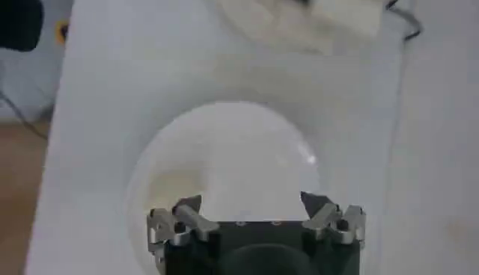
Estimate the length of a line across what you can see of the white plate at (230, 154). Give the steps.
True size ≈ 28.4 cm
Edges: (127, 209), (306, 143)
Size in pixels = √((306 - 127)² + (209 - 143)²) = 191 px
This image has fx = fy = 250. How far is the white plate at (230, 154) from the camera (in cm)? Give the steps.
Distance from the camera = focal length × true size / size in pixels = 250 × 28.4 / 191 = 37.2 cm
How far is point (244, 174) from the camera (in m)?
0.392
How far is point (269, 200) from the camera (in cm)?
40.7
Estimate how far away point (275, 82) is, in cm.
41.4
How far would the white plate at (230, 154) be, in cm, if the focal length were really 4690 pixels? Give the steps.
Distance from the camera = focal length × true size / size in pixels = 4690 × 28.4 / 191 = 697.4 cm
